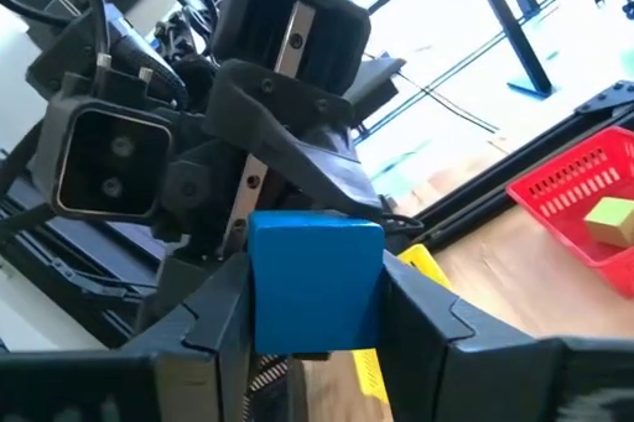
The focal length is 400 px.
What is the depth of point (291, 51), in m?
0.168
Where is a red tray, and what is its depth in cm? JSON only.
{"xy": [560, 193], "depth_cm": 42.4}
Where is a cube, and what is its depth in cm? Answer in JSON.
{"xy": [315, 280], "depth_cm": 9.2}
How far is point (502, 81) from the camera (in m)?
2.666
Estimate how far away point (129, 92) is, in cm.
20.0
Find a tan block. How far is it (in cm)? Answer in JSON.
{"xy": [616, 219], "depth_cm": 34.4}
